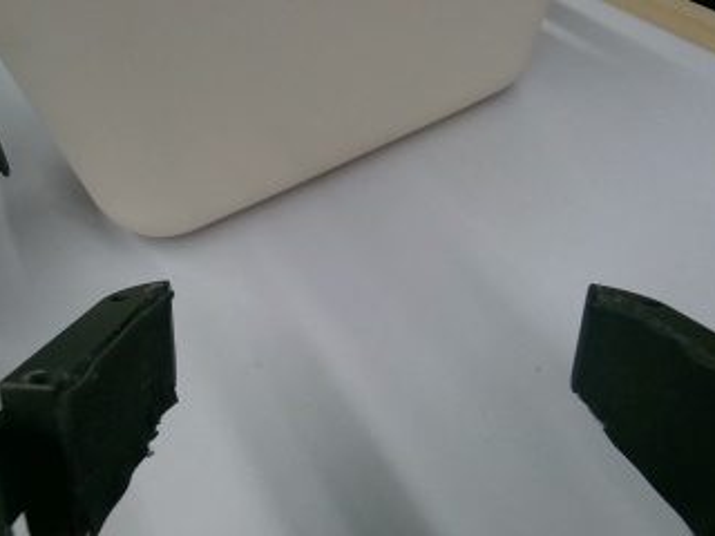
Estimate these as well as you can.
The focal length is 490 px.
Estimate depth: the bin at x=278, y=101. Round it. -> 19 centimeters.
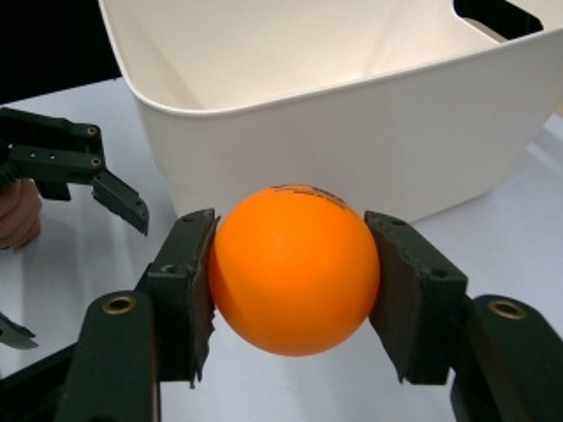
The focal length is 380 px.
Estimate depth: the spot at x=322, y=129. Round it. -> 16 centimeters.
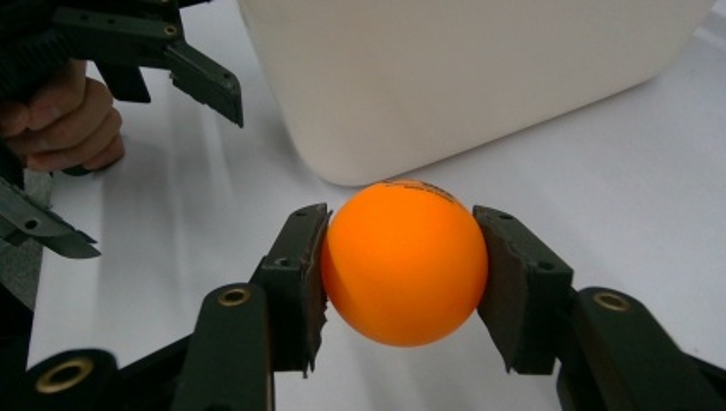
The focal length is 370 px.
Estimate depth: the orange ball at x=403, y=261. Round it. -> 7 centimeters.
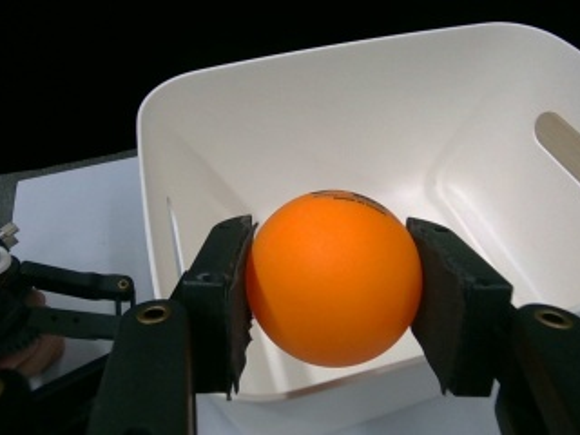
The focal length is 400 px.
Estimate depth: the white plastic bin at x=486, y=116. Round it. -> 29 centimeters.
